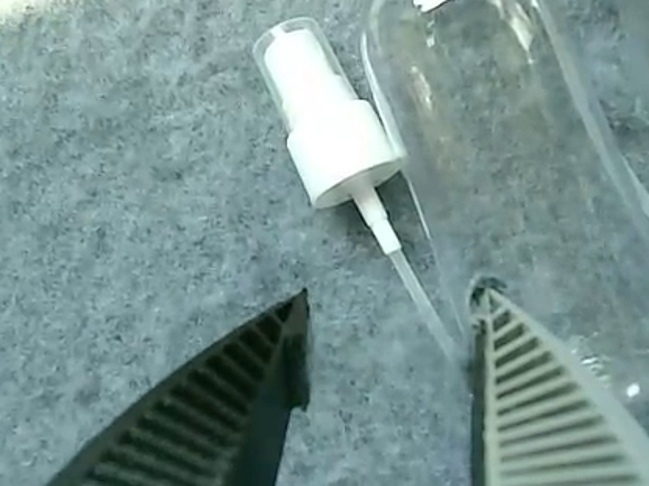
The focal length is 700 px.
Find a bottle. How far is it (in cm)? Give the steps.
Pixel: (521, 190)
Edges: (411, 186), (597, 110)
Apparent span = √((597 - 411)² + (186 - 110)²) = 201 px
Actual span ≈ 4.6 cm
Depth = focal length · actual span / apparent span = 700 · 4.6 / 201 = 16.0 cm
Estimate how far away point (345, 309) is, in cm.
17.2
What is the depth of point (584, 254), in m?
0.160
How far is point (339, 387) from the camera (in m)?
0.171
